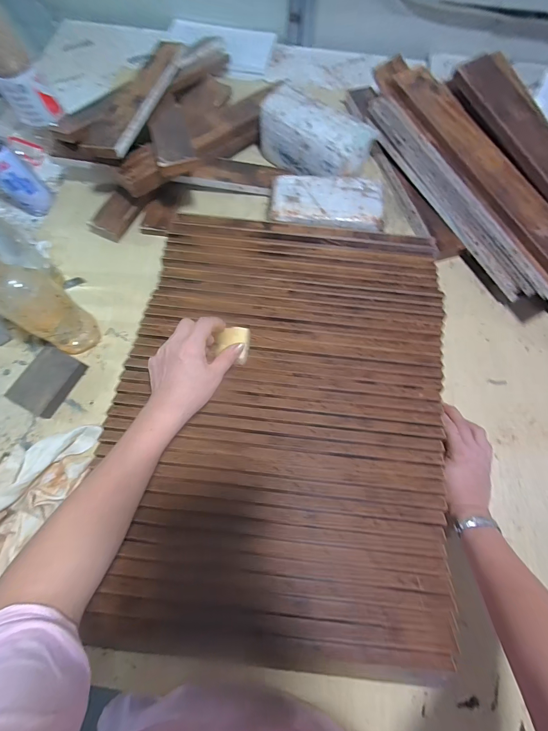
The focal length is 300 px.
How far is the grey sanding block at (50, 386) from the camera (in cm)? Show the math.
Edges: (67, 353), (25, 410)
Physical size ≈ 11.0 cm
Size in the image = √((67 − 25)² + (410 − 353)²) = 71 px
Depth = focal length × physical size ÷ size in the image = 300 × 11.0 ÷ 71 = 46.5 cm
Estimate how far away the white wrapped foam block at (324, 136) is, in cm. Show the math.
Edges: (260, 107), (367, 159)
Physical size ≈ 23.8 cm
Size in the image = √((367 − 260)² + (159 − 107)²) = 119 px
Depth = focal length × physical size ÷ size in the image = 300 × 23.8 ÷ 119 = 60.0 cm
